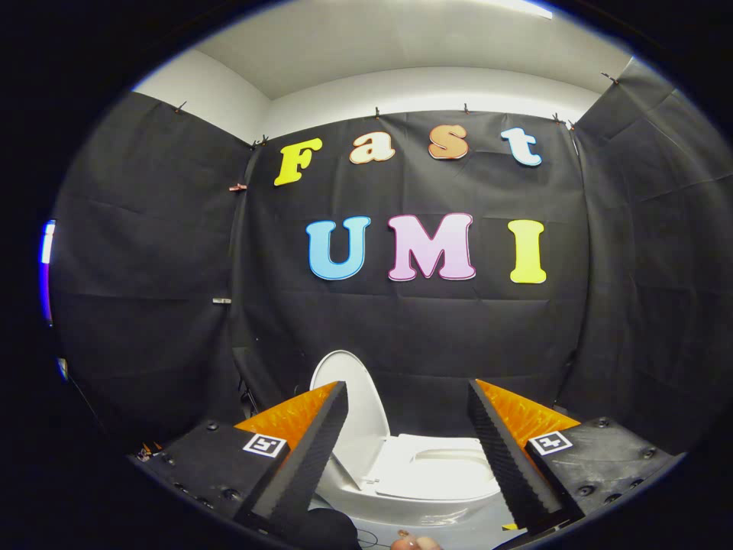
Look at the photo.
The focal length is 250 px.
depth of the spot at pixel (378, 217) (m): 1.055
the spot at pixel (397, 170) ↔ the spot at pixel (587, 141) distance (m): 1.079
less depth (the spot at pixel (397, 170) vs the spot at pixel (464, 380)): spot at pixel (464, 380)
